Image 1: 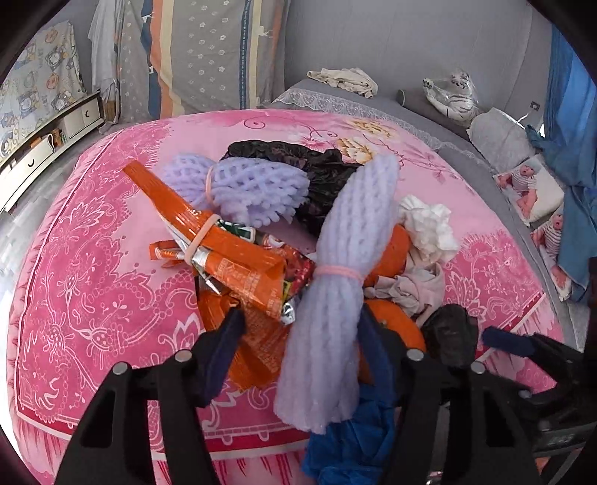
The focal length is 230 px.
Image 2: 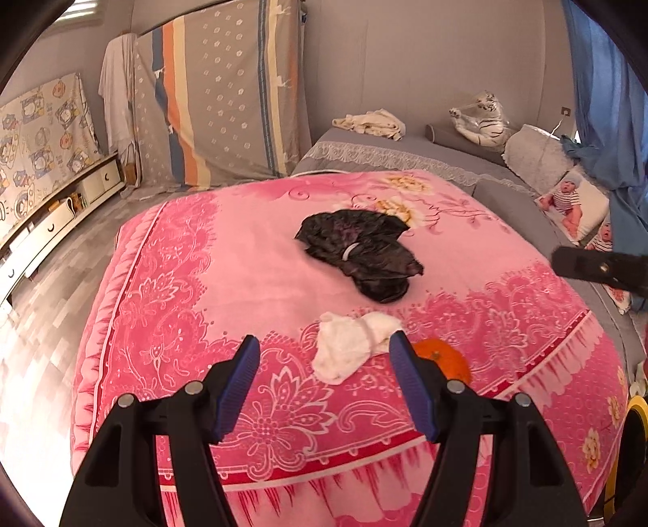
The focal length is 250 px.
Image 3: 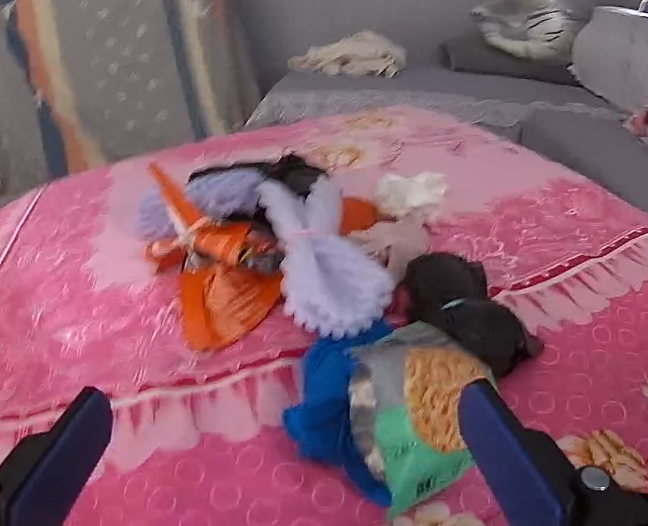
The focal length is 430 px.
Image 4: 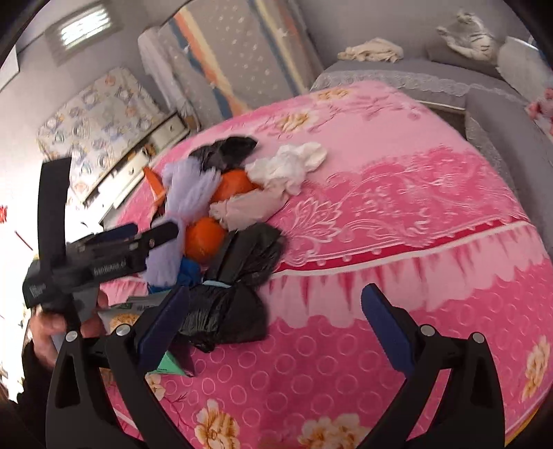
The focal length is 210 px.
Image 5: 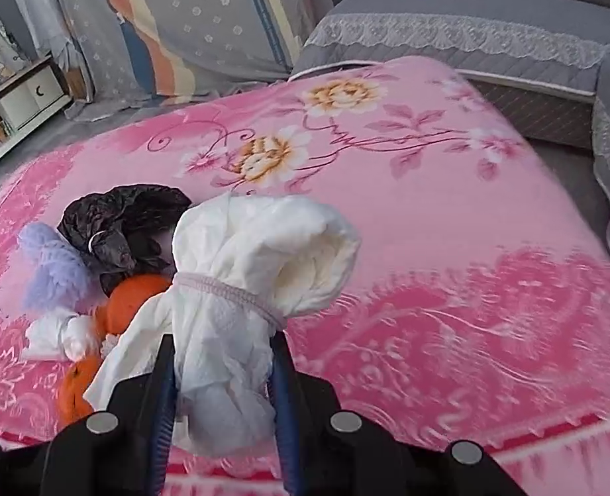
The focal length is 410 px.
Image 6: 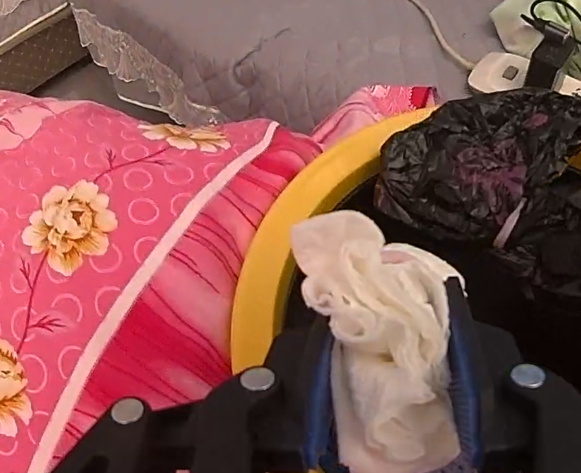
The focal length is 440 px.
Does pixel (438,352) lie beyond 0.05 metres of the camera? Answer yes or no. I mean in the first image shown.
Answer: yes
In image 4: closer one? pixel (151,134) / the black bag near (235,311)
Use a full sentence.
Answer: The nearer to the camera, of pixel (151,134) and the black bag near (235,311), is the black bag near (235,311).
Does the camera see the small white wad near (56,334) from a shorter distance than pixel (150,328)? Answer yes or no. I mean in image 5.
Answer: no
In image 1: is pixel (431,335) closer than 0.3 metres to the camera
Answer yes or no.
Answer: yes
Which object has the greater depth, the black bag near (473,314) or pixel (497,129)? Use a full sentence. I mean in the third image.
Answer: When the black bag near (473,314) and pixel (497,129) are compared by camera distance, the farther is pixel (497,129).
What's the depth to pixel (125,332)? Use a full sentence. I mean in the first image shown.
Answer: Relative to the camera, pixel (125,332) sits at a depth of 0.113 metres.
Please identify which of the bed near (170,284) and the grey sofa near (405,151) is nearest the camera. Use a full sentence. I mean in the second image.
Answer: Measured from the camera, the closer of the bed near (170,284) and the grey sofa near (405,151) is the bed.
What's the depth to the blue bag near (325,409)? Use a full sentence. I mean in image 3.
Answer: The depth of the blue bag near (325,409) is 0.179 metres.
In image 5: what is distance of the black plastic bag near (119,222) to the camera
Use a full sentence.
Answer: By my estimate, the black plastic bag near (119,222) is 0.294 metres from the camera.
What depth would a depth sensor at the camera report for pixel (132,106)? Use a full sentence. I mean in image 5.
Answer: By my estimate, pixel (132,106) is 2.176 metres from the camera.
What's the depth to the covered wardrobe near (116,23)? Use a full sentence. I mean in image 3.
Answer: The estimated depth of the covered wardrobe near (116,23) from the camera is 1.642 metres.
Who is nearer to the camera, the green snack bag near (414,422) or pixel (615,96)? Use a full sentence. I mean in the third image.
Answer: The green snack bag near (414,422) and pixel (615,96) differ in depth, and the closer of them is the green snack bag near (414,422).
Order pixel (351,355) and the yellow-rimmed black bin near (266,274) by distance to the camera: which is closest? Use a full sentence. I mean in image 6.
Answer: Comparing pixel (351,355) and the yellow-rimmed black bin near (266,274), the smaller distance from the camera belongs to pixel (351,355).
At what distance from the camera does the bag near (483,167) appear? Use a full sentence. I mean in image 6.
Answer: From where the picture was taken, the bag near (483,167) is about 0.188 metres away.
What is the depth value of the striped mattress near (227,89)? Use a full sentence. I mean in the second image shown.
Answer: The camera is separated from the striped mattress near (227,89) by 1.341 metres.
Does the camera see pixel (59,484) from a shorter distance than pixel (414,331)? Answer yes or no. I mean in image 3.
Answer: yes
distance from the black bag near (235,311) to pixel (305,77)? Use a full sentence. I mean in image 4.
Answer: distance from the black bag near (235,311) to pixel (305,77) is roughly 1.902 metres
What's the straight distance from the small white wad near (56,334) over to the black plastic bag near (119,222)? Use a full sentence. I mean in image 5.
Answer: The black plastic bag near (119,222) lies at a distance from the small white wad near (56,334) of about 0.103 metres.
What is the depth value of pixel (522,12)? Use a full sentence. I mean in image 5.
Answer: Pixel (522,12) appears at a camera distance of 1.068 metres.
